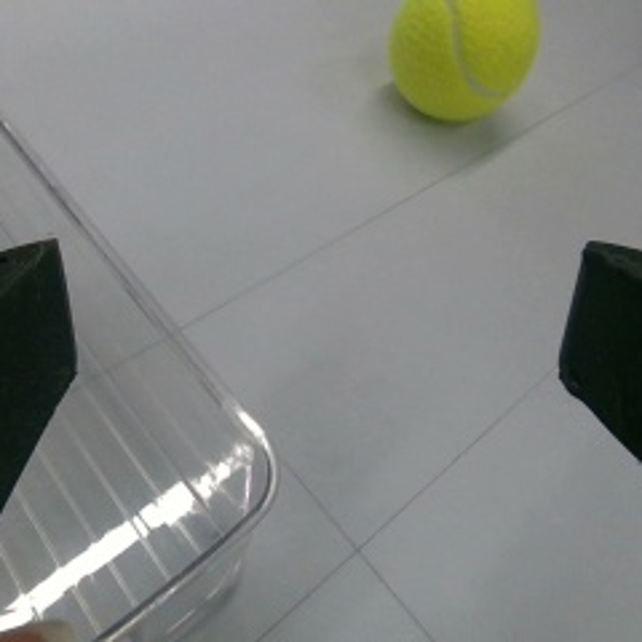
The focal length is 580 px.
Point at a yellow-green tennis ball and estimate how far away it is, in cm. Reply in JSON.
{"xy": [464, 41], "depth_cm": 24.3}
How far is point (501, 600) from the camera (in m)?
0.163
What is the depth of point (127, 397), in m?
0.183
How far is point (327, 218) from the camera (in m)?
0.240
